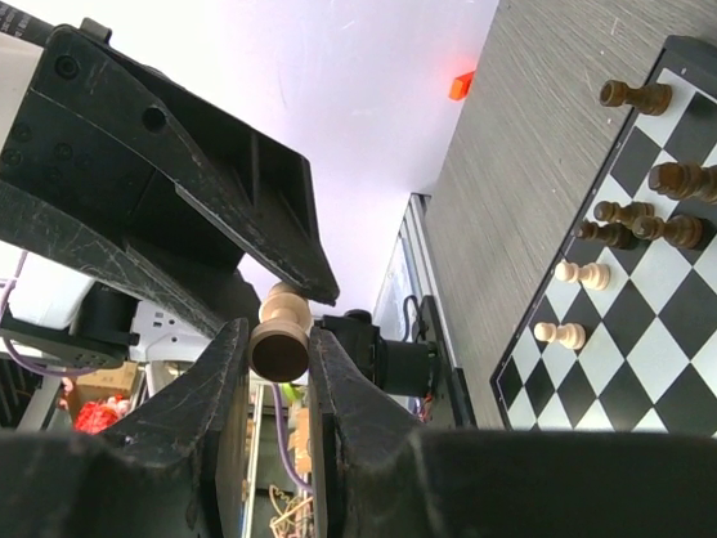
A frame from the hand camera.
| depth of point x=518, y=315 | 49 centimeters |
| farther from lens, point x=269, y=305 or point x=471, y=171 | Point x=471, y=171 |
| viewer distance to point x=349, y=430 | 8 centimeters |
